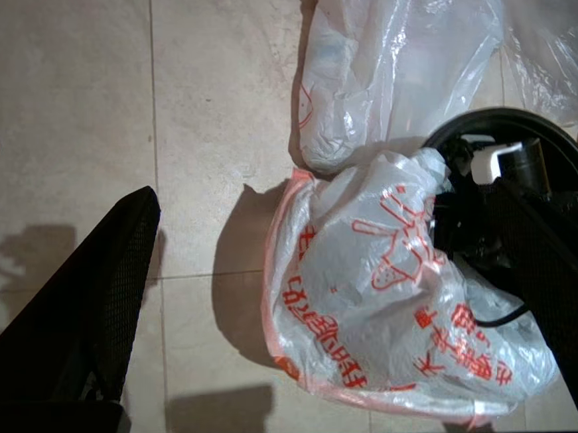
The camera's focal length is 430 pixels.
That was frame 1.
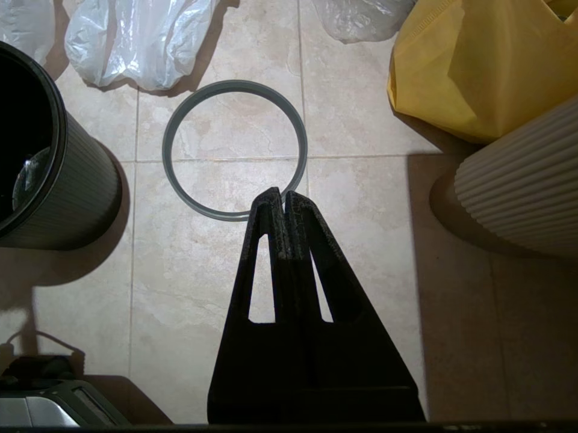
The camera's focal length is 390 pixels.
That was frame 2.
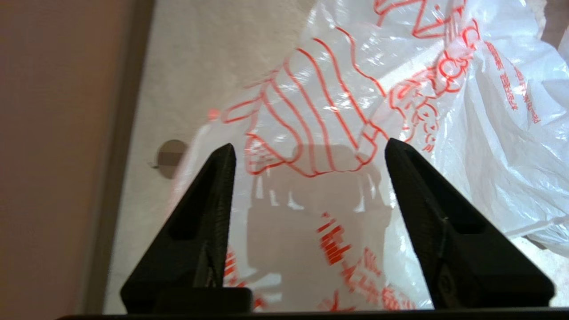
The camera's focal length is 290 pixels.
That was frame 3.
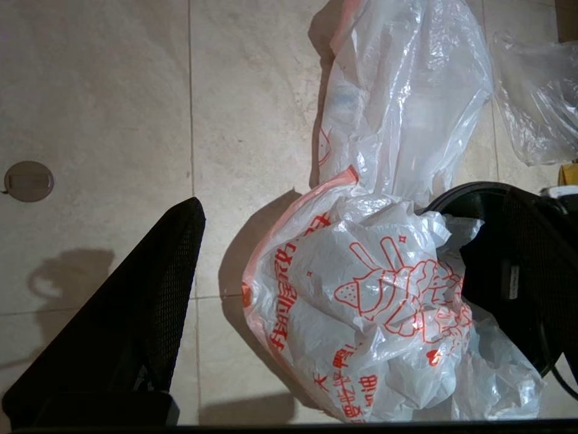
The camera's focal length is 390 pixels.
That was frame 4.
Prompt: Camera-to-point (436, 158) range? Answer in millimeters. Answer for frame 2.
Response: 704mm

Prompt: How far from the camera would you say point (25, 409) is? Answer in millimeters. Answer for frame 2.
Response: 366mm

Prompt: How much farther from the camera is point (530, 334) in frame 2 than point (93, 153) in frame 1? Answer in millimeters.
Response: 98mm

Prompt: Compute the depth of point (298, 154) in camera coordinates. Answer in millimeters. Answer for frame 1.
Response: 663mm

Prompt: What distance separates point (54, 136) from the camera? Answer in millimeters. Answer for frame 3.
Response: 357mm

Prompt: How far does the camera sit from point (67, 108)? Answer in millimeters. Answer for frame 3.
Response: 370mm

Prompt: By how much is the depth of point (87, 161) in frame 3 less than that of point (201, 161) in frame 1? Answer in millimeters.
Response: 220mm

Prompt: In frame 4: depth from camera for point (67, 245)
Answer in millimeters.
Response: 582mm

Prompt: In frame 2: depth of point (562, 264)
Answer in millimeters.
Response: 691mm

